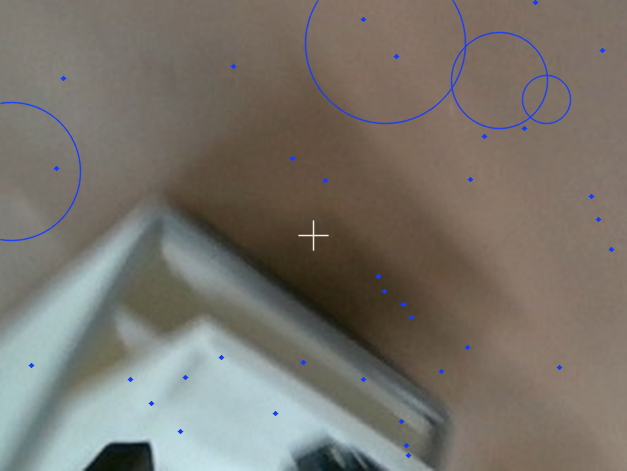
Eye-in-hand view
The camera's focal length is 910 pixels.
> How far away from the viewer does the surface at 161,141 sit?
approx. 589 millimeters
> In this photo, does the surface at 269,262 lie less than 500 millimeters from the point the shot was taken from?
no
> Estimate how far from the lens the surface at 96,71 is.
approx. 564 millimeters
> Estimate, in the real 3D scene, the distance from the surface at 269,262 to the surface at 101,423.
approx. 162 millimeters
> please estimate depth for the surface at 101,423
approx. 530 millimeters
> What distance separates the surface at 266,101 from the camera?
approx. 534 millimeters
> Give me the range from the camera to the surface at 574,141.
approx. 478 millimeters
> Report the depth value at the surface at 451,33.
approx. 456 millimeters
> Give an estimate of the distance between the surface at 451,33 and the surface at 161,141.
approx. 215 millimeters
